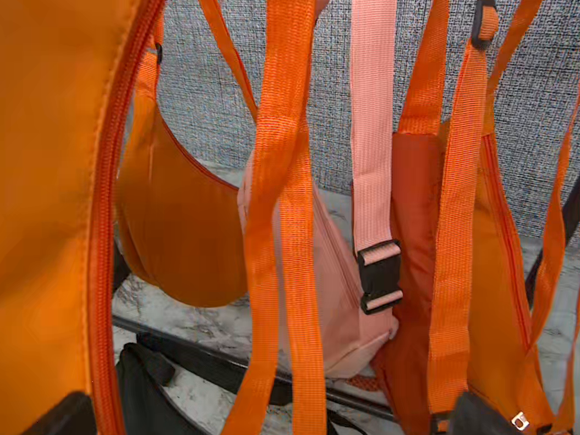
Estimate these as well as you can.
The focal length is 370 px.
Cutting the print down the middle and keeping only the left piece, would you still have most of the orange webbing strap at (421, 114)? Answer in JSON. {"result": "no"}
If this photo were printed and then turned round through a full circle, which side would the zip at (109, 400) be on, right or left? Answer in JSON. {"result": "left"}
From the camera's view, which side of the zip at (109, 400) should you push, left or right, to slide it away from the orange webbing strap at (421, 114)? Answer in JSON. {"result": "right"}
